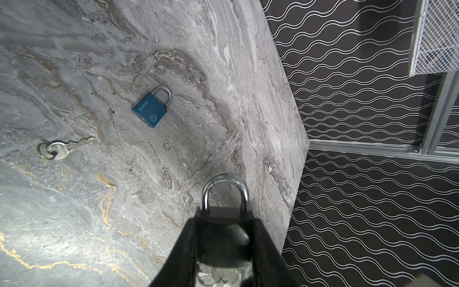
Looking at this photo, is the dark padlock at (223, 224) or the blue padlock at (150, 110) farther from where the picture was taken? The blue padlock is further.
